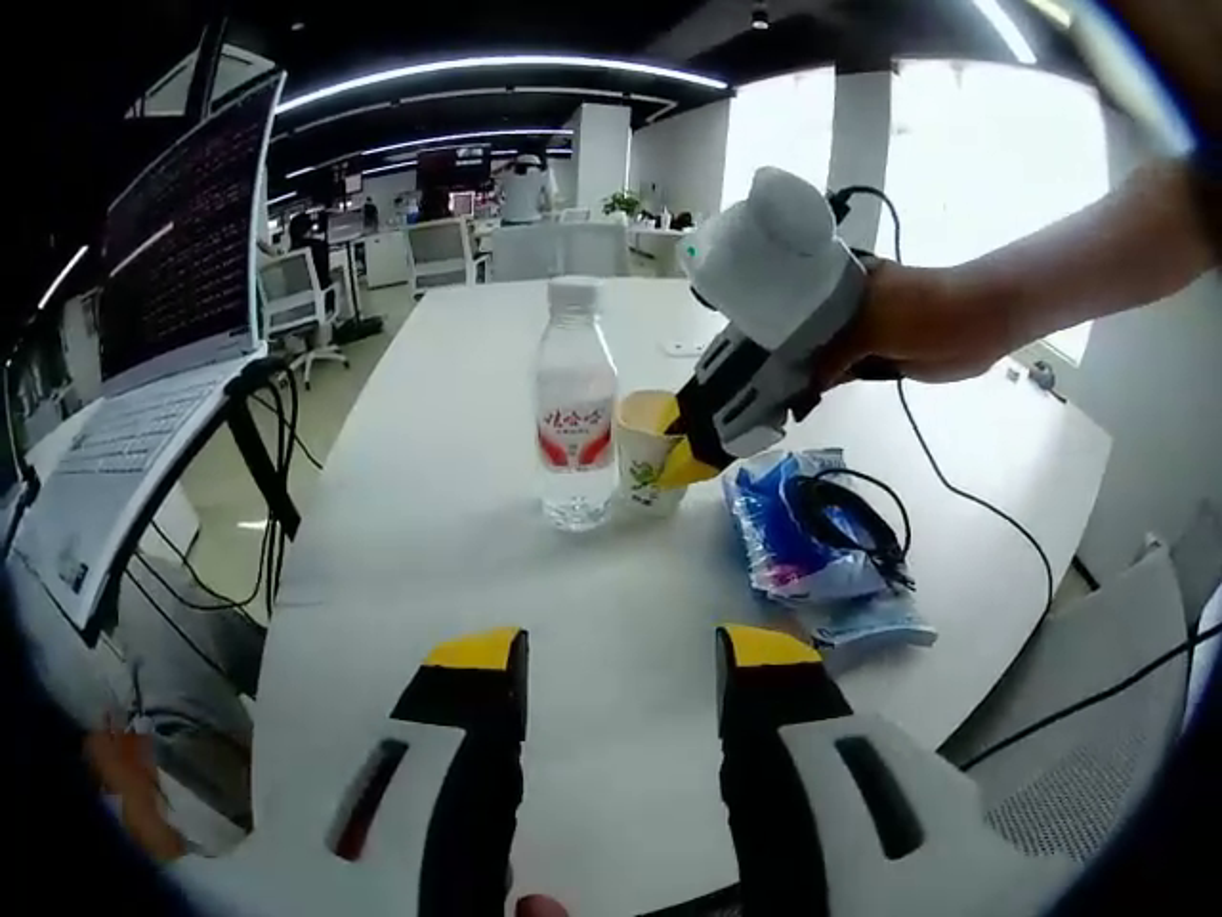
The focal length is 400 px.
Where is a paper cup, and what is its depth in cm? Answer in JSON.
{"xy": [642, 447], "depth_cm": 27.2}
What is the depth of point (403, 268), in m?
4.235
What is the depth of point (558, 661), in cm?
20.8
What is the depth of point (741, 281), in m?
0.159
